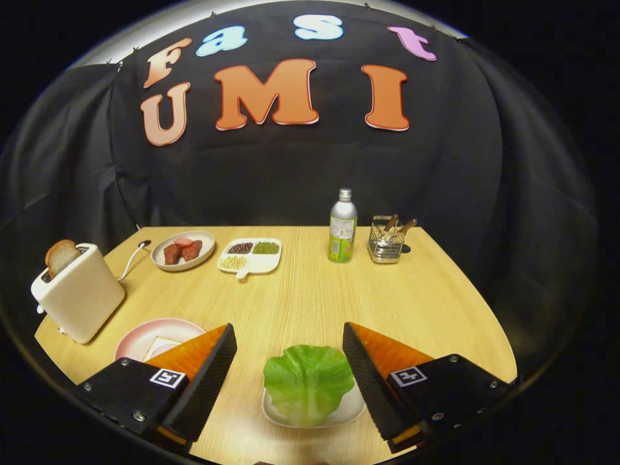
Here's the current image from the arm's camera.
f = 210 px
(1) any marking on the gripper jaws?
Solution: Yes, each side has a black-and-white square tag on it.
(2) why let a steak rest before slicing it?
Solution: Resting lets the juices settle in the meat, so less runs out when you cut it.
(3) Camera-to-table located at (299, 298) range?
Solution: Maybe 397 millimetres.
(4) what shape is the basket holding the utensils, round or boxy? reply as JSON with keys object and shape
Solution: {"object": "utensil basket", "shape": "boxy"}
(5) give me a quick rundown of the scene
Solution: A two-jawed gripper is over a wooden table set with food, dishes, a toaster and a bottle. A dark curtain hangs behind it with big cut-out letters reading "Fast UMI".
